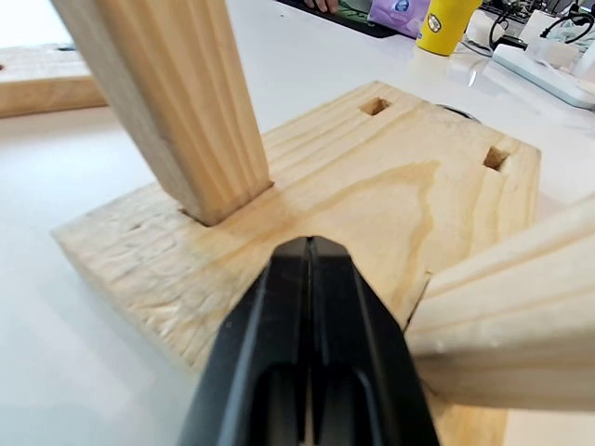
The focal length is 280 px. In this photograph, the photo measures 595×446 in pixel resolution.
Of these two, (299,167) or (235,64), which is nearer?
(235,64)

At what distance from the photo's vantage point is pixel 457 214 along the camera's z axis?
13.6cm

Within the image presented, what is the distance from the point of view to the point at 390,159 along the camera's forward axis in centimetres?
16.0

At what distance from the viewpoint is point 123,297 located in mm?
85

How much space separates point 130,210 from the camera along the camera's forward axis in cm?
11.0

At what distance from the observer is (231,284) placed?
0.094m

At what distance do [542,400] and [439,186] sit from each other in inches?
4.32

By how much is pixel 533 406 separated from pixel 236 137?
115 millimetres

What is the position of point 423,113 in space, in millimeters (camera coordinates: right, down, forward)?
(87, -88, 204)

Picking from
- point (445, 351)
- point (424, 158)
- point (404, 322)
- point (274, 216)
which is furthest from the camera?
point (424, 158)

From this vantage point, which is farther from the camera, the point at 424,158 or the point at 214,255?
the point at 424,158

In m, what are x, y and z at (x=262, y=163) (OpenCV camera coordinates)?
(-0.017, -0.032, 0.121)

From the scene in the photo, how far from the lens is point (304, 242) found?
85mm

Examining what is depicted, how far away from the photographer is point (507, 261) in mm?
70

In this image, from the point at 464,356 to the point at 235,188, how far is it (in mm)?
94

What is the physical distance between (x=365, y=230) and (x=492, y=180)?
93mm

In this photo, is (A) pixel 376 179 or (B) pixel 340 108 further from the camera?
(B) pixel 340 108

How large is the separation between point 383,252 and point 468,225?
49 mm

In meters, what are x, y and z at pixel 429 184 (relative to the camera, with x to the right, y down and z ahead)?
(0.067, -0.027, 0.149)

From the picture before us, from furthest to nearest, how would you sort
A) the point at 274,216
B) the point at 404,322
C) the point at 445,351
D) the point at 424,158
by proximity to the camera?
the point at 424,158 → the point at 274,216 → the point at 404,322 → the point at 445,351

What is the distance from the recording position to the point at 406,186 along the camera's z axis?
145mm

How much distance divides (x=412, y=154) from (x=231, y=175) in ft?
0.363

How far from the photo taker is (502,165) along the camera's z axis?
17.7 centimetres
